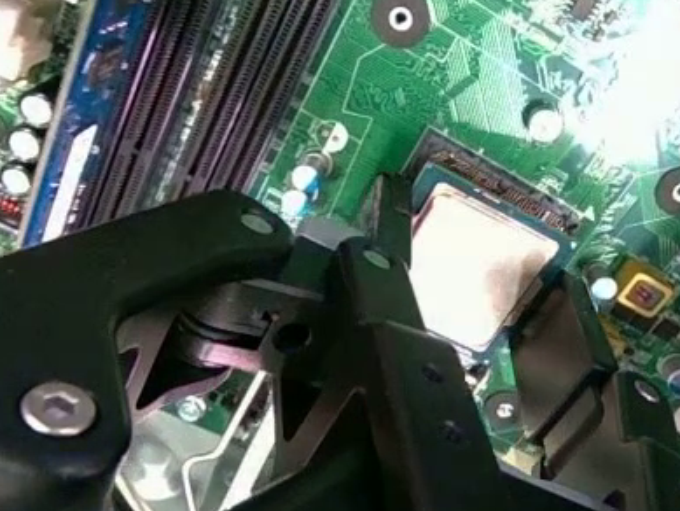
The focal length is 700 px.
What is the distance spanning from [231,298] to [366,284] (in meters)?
0.021

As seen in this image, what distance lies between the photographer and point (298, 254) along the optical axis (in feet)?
0.396

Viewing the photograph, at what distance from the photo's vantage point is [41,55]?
14.7 centimetres

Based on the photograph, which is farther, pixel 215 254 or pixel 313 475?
pixel 215 254

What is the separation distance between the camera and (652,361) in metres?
0.175

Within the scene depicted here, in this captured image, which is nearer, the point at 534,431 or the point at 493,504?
the point at 493,504

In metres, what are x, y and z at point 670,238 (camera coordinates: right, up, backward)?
(0.079, 0.004, -0.159)

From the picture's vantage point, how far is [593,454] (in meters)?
0.110

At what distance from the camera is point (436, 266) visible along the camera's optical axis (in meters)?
0.153

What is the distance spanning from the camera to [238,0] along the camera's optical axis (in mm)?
146

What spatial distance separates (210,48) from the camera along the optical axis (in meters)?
0.151

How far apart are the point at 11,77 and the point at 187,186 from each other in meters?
0.040

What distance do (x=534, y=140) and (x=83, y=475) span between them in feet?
0.393

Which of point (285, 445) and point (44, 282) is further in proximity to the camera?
point (285, 445)

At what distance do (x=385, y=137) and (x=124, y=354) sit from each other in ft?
0.271

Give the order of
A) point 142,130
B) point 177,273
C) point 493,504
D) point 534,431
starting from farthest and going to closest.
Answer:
point 142,130 > point 534,431 > point 177,273 > point 493,504

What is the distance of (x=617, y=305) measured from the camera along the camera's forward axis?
16.8 cm

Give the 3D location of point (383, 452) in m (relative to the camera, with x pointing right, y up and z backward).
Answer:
(0.005, -0.023, -0.078)

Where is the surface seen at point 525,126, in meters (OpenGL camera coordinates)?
(0.041, 0.028, -0.152)

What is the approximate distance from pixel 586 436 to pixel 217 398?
0.356 ft

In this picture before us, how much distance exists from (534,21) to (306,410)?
0.299 feet

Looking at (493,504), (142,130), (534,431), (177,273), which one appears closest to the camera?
(493,504)

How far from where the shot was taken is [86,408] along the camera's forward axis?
7.0cm
